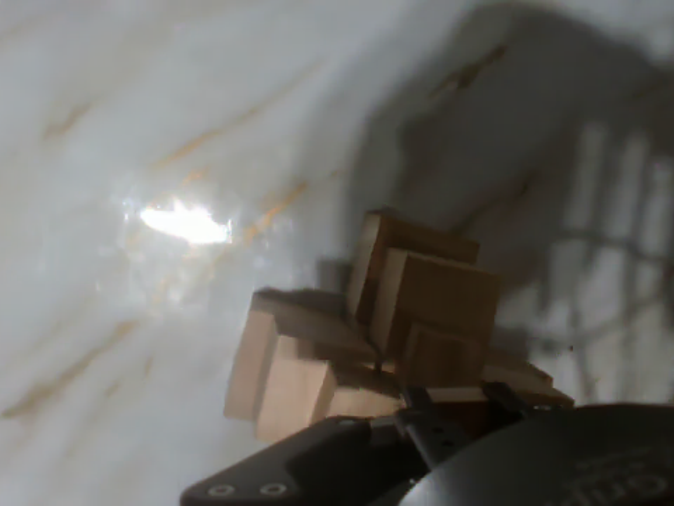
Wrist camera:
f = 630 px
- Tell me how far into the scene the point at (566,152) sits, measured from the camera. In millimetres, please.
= 411
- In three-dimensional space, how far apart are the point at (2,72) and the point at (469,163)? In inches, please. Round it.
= 11
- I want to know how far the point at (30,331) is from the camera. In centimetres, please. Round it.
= 38
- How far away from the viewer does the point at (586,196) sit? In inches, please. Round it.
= 16
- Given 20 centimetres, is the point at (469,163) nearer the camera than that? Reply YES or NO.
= NO
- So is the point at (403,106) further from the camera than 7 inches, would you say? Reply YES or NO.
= YES
